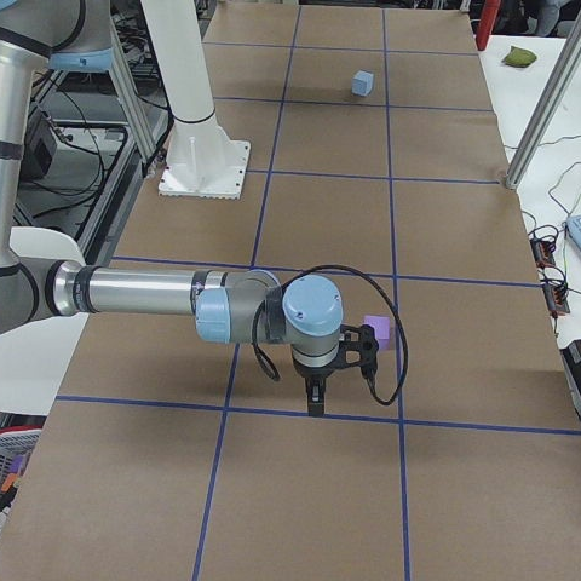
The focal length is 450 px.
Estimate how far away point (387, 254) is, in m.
1.279
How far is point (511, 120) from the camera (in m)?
1.810
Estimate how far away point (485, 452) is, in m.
0.965
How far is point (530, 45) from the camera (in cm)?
214.5
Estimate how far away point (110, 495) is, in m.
0.917
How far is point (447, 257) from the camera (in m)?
1.274
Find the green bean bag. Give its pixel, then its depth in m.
(519, 57), 2.036 m
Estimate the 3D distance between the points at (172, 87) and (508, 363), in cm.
111.4
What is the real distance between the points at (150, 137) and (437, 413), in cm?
114.4
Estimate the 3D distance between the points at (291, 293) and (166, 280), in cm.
25.4
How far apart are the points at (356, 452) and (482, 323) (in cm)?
46.7
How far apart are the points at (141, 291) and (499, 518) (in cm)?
81.1
